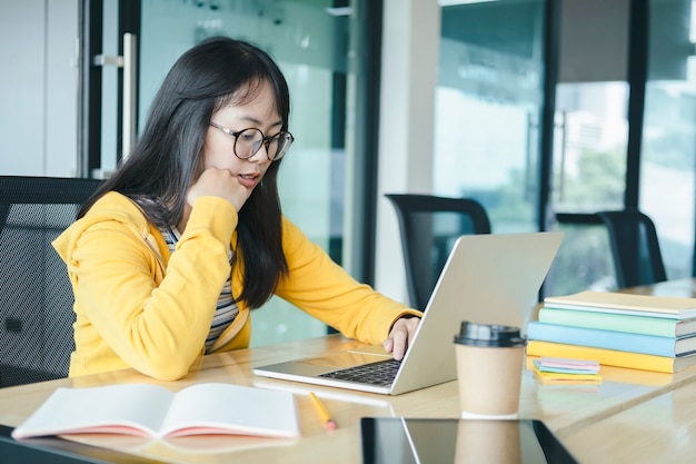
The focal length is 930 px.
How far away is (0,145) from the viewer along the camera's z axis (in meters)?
2.86

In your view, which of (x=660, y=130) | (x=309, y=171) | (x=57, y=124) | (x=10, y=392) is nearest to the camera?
(x=10, y=392)

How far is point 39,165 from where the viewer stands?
9.51 ft

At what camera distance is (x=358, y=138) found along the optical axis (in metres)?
4.00

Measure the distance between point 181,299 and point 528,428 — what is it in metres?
0.54

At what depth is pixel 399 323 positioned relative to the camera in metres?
1.58

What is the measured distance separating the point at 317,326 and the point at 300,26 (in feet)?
3.99

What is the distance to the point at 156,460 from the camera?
2.70 feet

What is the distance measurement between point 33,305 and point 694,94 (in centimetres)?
485

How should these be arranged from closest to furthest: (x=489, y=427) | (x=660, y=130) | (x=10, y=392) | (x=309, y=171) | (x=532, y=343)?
(x=489, y=427), (x=10, y=392), (x=532, y=343), (x=309, y=171), (x=660, y=130)

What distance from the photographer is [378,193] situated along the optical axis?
159 inches

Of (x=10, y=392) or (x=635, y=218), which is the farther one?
(x=635, y=218)

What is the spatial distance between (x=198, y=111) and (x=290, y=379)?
0.57 meters

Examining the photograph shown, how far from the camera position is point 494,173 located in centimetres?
484

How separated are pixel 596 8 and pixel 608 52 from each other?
277 millimetres

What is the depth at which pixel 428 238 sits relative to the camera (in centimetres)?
227

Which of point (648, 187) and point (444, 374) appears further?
point (648, 187)

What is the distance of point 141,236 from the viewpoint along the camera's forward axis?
1.44m

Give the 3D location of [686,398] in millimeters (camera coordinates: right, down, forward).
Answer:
(437, 215, 1207)

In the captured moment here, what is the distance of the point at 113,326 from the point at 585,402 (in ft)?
2.04

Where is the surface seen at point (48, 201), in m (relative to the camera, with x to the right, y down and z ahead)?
(-0.51, -0.05, 1.60)

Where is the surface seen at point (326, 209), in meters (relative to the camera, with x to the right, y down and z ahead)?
(-0.09, -0.09, 3.86)

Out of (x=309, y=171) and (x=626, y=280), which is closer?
(x=626, y=280)
